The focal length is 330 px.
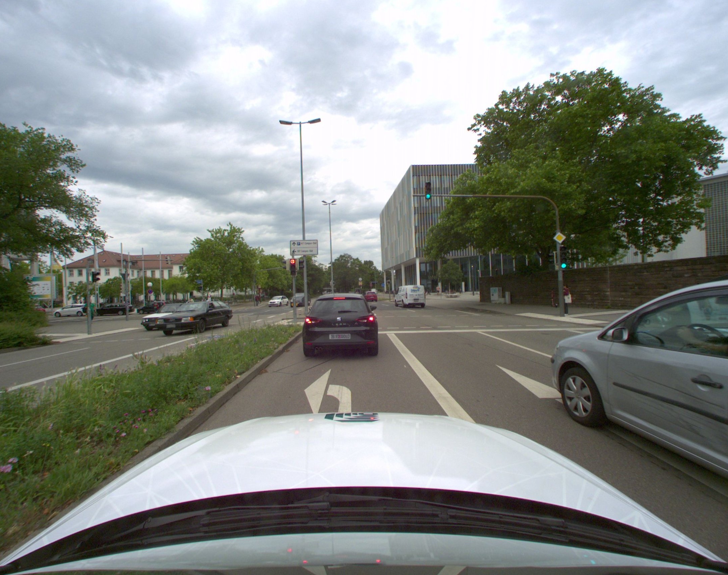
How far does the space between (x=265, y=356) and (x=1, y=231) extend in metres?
31.2

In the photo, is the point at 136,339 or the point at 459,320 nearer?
the point at 136,339

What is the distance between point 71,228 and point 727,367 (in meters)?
38.0

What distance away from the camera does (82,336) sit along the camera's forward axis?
1499cm

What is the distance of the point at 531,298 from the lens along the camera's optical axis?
952 inches

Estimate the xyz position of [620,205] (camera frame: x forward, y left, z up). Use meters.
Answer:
(22.92, -17.20, 5.42)

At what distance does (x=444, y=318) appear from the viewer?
672 inches

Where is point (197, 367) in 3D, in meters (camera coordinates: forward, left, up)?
(4.66, 2.45, -1.17)

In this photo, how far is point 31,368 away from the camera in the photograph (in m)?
7.51

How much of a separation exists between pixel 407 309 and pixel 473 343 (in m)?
17.0

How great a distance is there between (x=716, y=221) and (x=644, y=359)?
2150 inches

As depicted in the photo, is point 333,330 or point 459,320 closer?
point 333,330

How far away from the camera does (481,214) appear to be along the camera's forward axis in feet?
65.7

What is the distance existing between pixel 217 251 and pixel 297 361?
4307 centimetres

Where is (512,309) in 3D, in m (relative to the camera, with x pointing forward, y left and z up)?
(21.76, -9.61, -1.39)

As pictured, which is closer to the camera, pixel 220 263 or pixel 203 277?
pixel 203 277

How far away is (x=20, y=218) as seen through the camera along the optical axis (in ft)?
76.4

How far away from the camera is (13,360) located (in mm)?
8903

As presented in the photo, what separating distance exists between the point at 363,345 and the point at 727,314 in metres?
5.28

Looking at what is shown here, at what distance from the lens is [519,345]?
8441mm

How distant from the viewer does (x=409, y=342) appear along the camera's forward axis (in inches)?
363

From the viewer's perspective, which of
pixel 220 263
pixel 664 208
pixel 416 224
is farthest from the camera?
pixel 416 224

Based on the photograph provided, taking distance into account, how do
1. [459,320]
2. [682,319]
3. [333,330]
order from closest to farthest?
[682,319], [333,330], [459,320]
